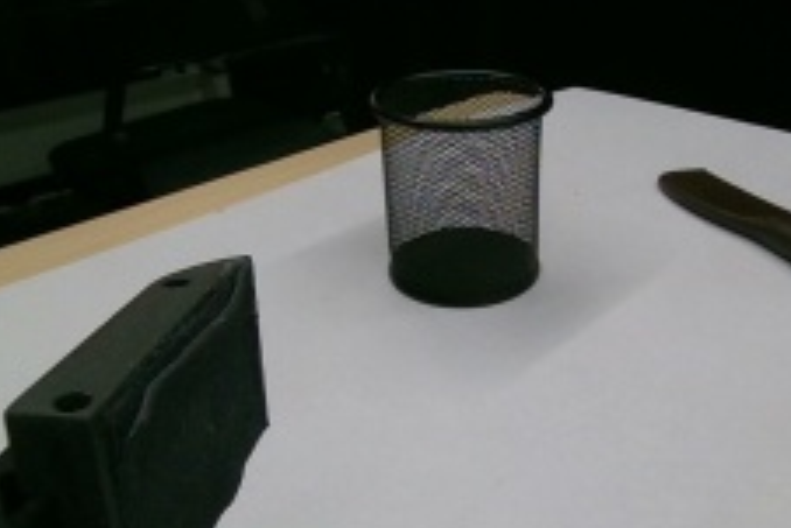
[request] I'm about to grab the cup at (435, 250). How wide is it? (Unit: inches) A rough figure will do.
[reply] 3
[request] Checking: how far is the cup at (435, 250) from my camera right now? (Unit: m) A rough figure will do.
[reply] 0.38
